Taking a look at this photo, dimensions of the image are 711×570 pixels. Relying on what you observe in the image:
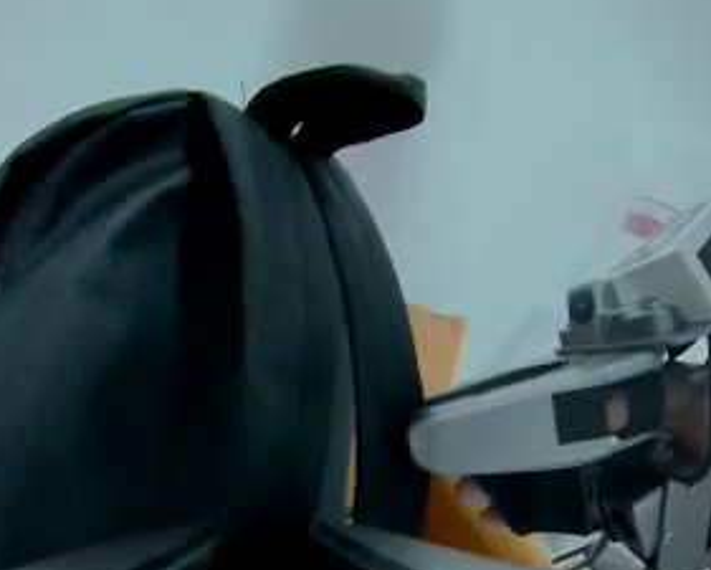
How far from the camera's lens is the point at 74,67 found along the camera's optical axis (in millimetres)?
335

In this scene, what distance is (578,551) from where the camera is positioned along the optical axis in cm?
115.4

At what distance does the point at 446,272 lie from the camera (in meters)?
0.81

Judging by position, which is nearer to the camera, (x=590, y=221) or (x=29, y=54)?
(x=29, y=54)

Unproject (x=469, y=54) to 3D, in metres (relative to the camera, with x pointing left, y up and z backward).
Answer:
(-0.194, 0.374, -0.599)

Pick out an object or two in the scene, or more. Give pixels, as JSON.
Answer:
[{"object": "black shoulder strap", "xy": [385, 361]}, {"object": "backpack", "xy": [132, 355]}]

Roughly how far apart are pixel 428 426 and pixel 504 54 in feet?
2.35

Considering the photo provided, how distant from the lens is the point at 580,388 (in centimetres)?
13.3

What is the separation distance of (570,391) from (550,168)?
83.5cm

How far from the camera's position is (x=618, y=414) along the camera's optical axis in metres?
0.13

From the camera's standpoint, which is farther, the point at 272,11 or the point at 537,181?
the point at 537,181

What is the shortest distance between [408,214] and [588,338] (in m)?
0.52

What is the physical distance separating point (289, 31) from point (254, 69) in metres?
0.07

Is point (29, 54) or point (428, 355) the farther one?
point (428, 355)

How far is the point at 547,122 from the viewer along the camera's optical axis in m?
0.76

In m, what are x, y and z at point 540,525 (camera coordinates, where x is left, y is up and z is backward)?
(-0.096, -0.113, -0.164)

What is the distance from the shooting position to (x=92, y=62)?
0.34 metres

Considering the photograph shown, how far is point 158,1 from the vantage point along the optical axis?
354 millimetres
